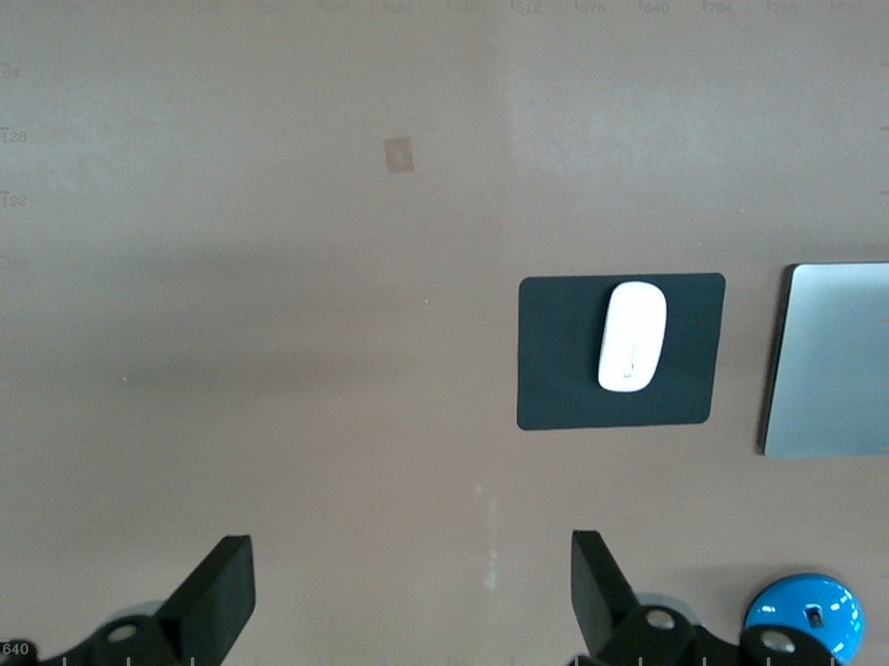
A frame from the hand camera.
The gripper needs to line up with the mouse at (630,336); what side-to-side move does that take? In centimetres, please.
18.8 cm to the right, more or less.
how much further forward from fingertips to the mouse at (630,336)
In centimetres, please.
About 36.7 cm.
